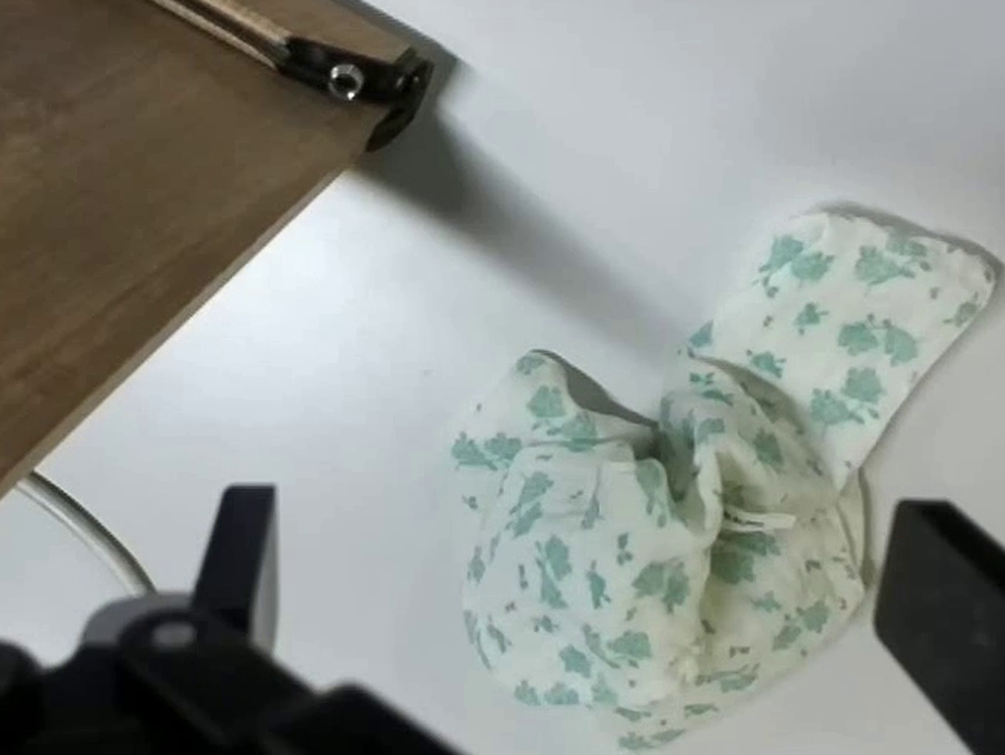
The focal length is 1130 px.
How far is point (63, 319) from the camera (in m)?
0.269
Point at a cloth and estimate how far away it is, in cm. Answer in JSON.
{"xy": [666, 535], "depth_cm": 35.0}
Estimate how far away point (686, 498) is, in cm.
37.4
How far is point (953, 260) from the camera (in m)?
0.381
